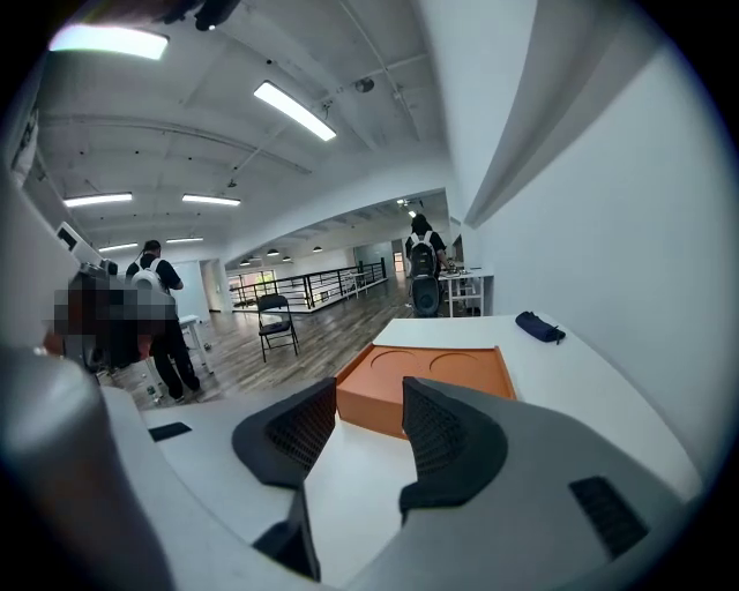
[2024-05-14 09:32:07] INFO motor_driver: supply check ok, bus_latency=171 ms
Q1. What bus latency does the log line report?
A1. The log line reports a bus latency of 171 ms.

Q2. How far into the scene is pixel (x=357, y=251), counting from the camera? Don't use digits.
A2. four hundred ninety-one centimetres

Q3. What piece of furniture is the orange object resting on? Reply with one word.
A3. Table

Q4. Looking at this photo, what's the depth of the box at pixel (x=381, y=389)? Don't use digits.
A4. twenty-two centimetres

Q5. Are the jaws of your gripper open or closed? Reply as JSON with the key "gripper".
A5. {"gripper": "open"}

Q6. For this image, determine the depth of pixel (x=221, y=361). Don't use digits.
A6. one hundred ninety-nine centimetres

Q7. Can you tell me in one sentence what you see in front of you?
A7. I see an orange box-like tray with two round outlines and a dark pouch on a white table, with people wearing backpacks and a folding chair in the large room beyond.

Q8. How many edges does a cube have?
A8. A cube has 12 edges.

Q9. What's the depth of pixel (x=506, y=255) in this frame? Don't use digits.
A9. one hundred eighteen centimetres

